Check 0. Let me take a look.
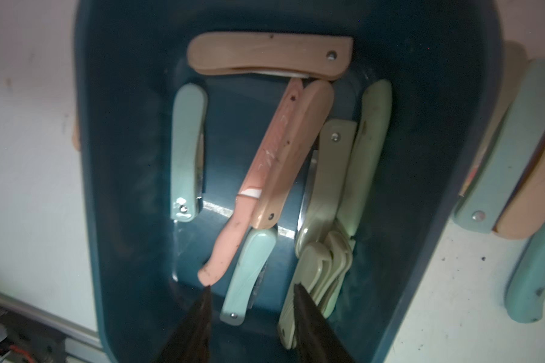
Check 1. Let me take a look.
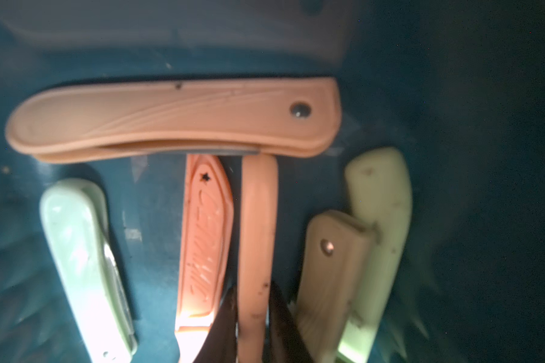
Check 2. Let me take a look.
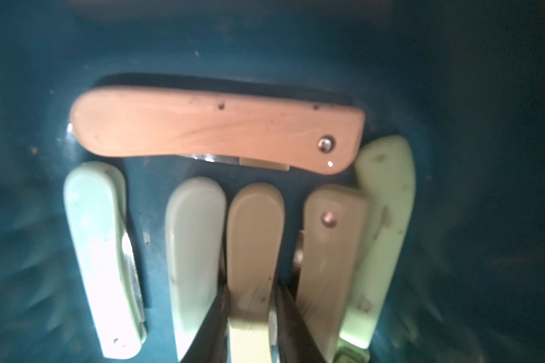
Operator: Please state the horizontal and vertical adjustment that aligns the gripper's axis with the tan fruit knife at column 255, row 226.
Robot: 0.1cm left, 3.9cm up
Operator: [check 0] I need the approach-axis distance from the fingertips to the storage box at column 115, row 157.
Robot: 5.7cm
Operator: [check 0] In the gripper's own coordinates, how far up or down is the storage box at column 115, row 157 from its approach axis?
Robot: 4.3cm up
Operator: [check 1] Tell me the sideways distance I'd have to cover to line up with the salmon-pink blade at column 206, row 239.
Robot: 2.1cm left
